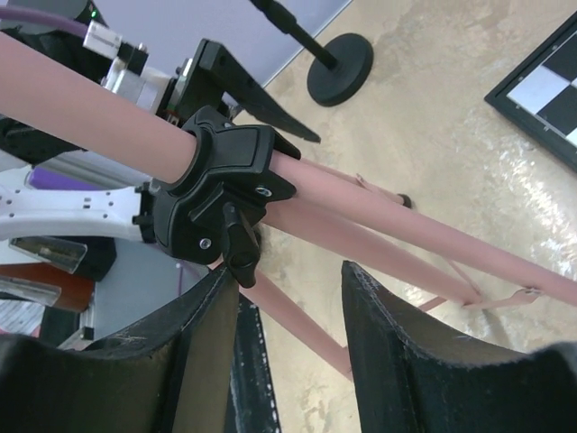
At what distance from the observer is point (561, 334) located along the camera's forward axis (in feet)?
0.986

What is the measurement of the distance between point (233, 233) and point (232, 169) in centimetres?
2.1

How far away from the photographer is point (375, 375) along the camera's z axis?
90 mm

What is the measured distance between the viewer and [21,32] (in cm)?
26.9

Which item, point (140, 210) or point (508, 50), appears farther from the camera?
point (140, 210)

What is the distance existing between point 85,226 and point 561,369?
1.866 feet

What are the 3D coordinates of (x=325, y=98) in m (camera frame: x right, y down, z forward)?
(0.053, -0.166, 0.554)

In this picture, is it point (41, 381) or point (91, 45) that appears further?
point (91, 45)

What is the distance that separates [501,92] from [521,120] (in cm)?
3.8

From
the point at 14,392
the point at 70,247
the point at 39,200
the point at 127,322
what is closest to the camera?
the point at 14,392

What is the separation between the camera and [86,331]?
87.0cm

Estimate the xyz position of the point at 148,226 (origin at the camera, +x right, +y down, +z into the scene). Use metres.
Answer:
(-0.186, 0.014, 0.522)

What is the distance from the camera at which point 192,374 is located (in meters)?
0.078

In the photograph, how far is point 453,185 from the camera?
40.0 centimetres

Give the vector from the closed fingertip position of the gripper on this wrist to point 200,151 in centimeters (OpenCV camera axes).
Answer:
(-2.9, -5.0, -1.8)

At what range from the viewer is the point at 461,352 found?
6.4 cm

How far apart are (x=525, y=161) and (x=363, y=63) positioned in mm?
256

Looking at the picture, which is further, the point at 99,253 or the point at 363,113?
the point at 99,253

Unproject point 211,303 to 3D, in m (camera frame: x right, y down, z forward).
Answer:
(-0.019, 0.022, 0.098)

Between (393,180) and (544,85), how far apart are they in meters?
0.170

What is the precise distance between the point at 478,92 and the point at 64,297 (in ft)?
3.049

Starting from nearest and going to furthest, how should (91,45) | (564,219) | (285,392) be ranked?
(91,45)
(564,219)
(285,392)

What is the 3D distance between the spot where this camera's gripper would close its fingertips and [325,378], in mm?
332

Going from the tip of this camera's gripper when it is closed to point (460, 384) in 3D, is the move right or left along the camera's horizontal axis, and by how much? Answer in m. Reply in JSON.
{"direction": "right", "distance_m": 0.020}

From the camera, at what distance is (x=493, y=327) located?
1.100 feet

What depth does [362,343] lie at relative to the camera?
4.16 inches

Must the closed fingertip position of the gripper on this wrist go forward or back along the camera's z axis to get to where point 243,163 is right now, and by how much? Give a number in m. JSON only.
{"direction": "back", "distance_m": 0.022}
